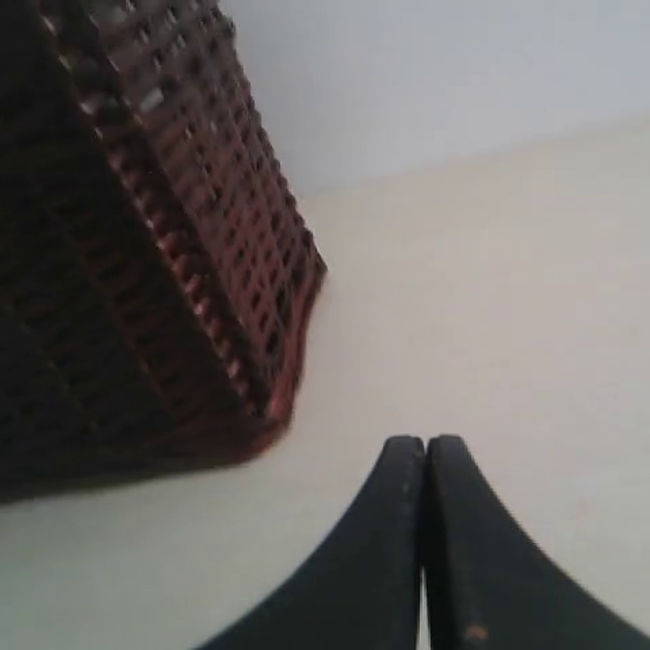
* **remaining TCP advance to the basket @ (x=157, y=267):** 8.3 in.
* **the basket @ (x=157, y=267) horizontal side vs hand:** Left.
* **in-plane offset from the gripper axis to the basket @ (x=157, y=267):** Left by 4.9 in, then down by 1.1 in.
